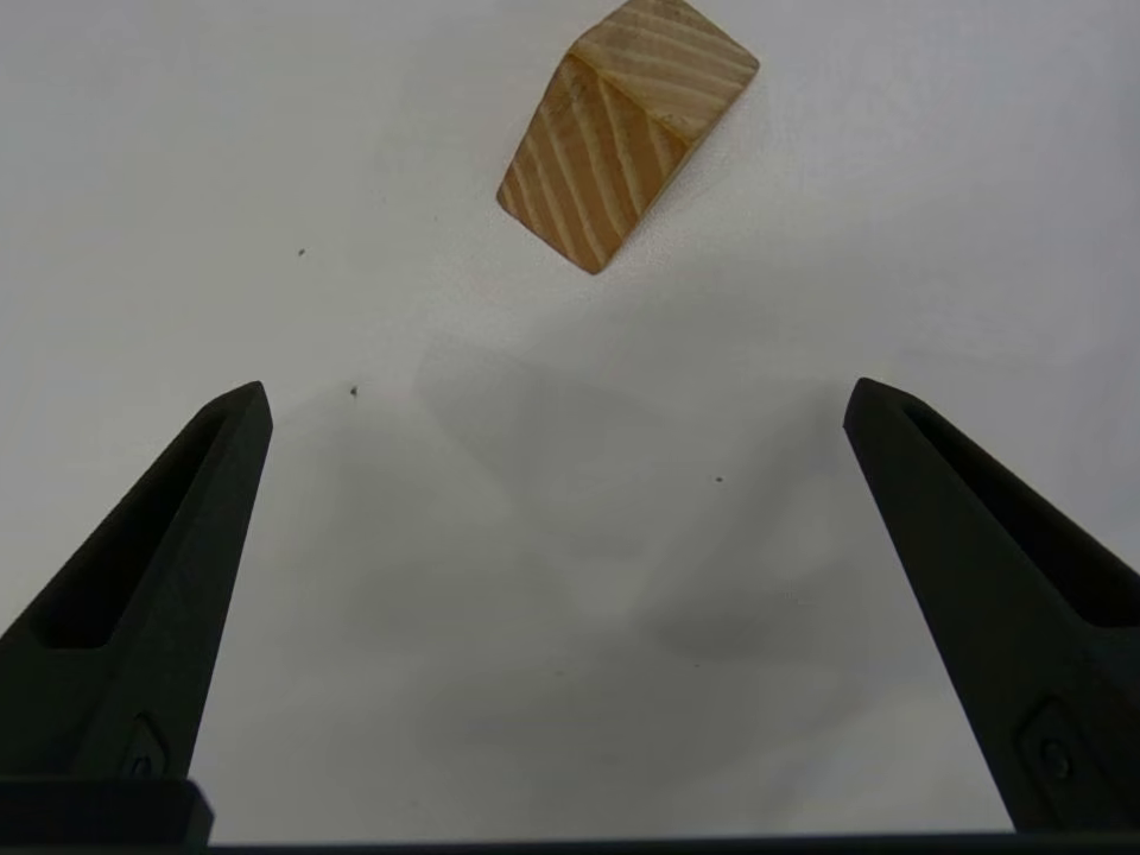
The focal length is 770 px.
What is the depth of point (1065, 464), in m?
0.143
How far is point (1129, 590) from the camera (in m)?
0.077
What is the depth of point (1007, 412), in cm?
14.2
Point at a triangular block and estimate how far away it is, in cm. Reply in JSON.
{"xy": [627, 168], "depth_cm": 12.6}
